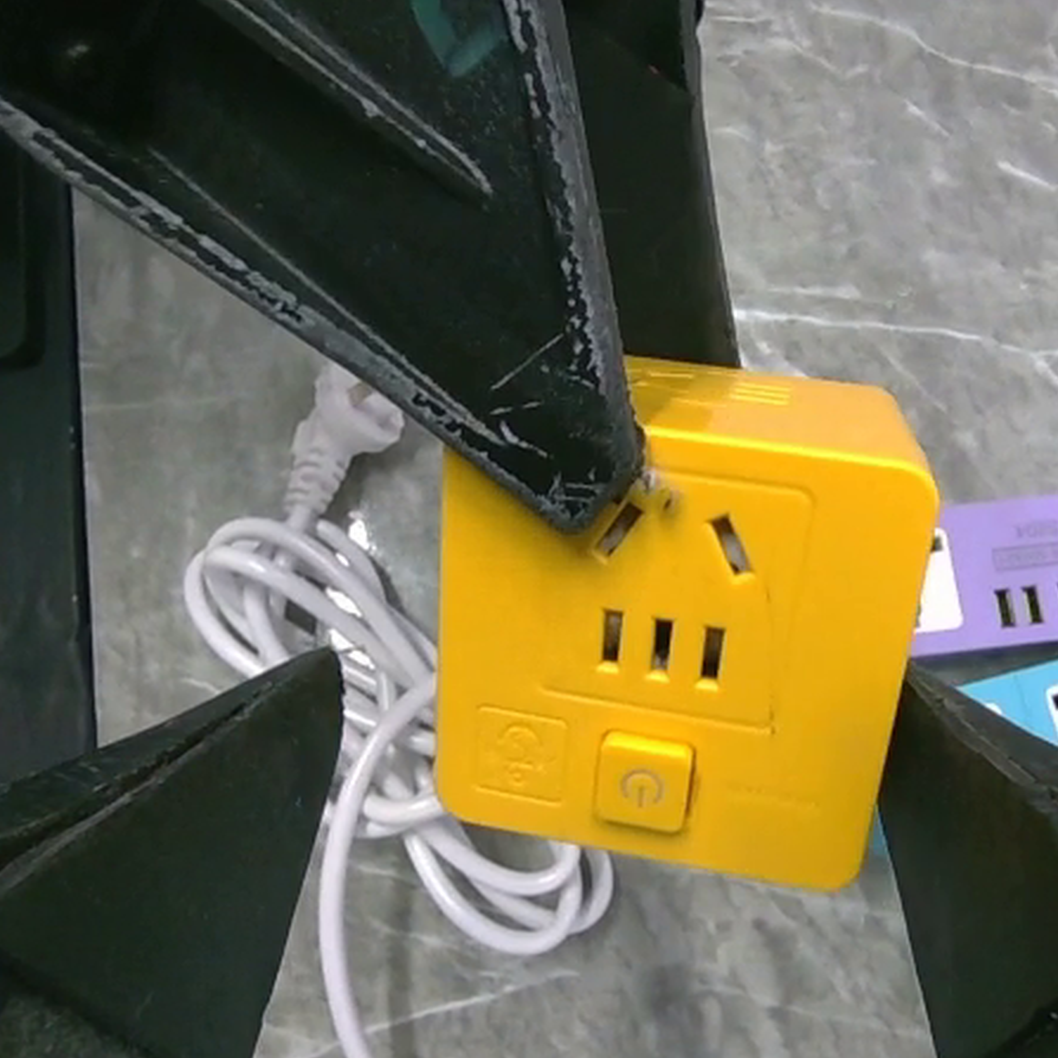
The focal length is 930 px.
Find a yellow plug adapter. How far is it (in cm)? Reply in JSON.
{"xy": [673, 682], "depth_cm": 11.5}
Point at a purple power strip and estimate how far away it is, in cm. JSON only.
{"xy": [1026, 571], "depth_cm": 30.5}
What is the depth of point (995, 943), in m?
0.095
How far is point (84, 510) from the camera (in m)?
0.330
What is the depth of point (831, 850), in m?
0.120
